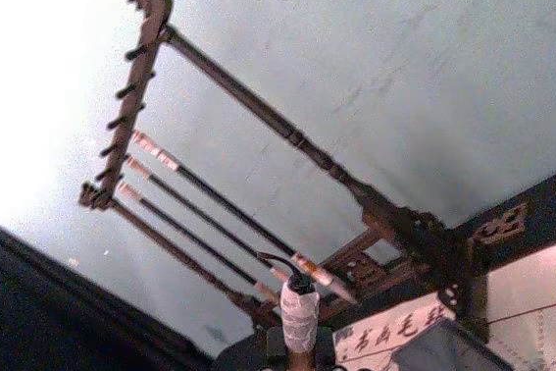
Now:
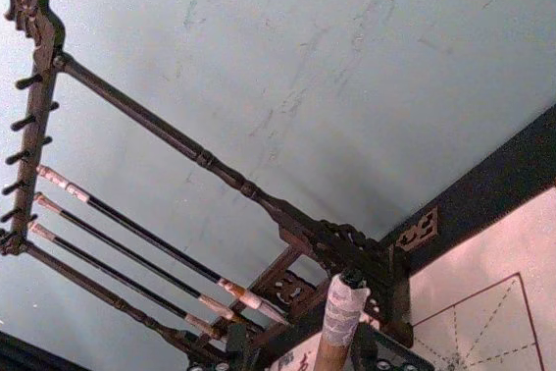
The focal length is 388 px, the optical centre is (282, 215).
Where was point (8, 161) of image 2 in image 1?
[109, 126]
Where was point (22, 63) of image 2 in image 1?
[118, 27]
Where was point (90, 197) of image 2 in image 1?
[180, 165]
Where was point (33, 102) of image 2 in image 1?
[136, 71]
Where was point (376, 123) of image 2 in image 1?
[471, 108]
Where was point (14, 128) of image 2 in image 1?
[118, 96]
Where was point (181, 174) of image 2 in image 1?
[259, 144]
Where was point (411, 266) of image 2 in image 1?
[491, 261]
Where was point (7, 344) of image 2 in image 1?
[82, 283]
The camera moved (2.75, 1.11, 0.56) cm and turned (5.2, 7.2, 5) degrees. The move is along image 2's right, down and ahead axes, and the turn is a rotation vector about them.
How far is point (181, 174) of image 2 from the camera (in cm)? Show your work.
Match in image 1: (259, 144)
Lens distortion: small
Without the rotation = (259, 144) rotated by (-5.2, -7.2, -5) degrees = (205, 183)
Shift in x = 205 - 181 = 24 px
Pixels from centre = 205 - 282 = -77 px
Depth = (focal length · move right - pixels from centre · move ahead) / shift = (388 · 2.75 - (-77) · 0.56) / 24 = (1067 - (-43.12)) / 24 = 1110.12 / 24 = 46.3 cm
